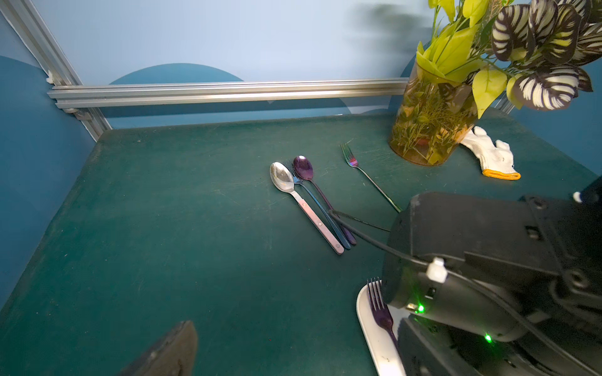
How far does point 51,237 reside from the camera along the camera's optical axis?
32.0cm

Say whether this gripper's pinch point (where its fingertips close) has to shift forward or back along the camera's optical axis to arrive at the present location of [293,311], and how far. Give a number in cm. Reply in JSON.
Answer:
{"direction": "forward", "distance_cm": 18.1}

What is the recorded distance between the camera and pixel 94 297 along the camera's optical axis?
0.899ft

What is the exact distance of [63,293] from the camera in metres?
0.28

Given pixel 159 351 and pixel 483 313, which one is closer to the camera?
pixel 159 351

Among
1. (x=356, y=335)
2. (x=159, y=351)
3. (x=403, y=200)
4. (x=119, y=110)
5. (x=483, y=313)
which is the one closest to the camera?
(x=159, y=351)

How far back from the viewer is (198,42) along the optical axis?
0.43 meters

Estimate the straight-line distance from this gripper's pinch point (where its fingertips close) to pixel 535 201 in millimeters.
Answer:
148

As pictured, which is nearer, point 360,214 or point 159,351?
point 159,351

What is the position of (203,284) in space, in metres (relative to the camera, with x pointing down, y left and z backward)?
(0.108, 0.129, -0.290)

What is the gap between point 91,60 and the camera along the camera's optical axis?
42.4 cm

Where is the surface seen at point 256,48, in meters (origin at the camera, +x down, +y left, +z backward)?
(-0.313, 0.089, -0.462)

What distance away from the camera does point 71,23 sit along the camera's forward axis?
38.2 centimetres

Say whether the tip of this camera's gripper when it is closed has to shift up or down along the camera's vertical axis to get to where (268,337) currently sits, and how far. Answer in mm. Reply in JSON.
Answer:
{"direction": "down", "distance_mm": 106}

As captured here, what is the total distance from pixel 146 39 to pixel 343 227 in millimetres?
512

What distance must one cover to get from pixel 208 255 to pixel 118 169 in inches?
10.77

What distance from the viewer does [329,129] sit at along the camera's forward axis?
534 millimetres

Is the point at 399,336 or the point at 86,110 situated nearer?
the point at 399,336

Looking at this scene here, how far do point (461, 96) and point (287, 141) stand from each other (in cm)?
33.9

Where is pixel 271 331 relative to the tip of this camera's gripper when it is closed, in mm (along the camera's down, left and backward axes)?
(101, 32, -166)

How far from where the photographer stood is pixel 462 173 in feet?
1.52

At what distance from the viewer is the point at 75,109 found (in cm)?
42.7

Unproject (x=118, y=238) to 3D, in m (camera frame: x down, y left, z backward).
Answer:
(0.055, 0.277, -0.325)

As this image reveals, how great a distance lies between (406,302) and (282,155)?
0.38 meters

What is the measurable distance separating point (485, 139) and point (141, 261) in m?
0.75

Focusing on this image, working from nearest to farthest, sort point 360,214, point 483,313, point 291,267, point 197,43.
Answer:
point 483,313
point 291,267
point 360,214
point 197,43

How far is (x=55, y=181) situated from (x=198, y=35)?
37.4cm
